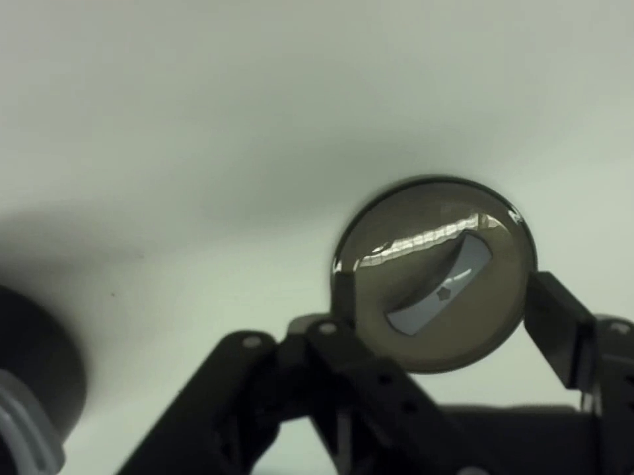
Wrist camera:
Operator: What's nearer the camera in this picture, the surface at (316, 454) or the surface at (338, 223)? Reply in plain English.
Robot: The surface at (338, 223) is in front.
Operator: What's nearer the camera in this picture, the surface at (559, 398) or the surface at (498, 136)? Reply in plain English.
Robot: The surface at (498, 136) is in front.
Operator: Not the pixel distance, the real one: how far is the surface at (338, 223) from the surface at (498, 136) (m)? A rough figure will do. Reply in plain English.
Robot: approx 0.09 m
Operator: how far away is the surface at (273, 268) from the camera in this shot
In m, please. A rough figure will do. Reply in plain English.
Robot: About 0.26 m.
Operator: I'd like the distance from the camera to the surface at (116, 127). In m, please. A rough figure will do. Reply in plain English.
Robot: It's about 0.24 m away.
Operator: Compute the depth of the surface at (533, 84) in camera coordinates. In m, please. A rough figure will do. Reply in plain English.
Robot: Around 0.24 m.
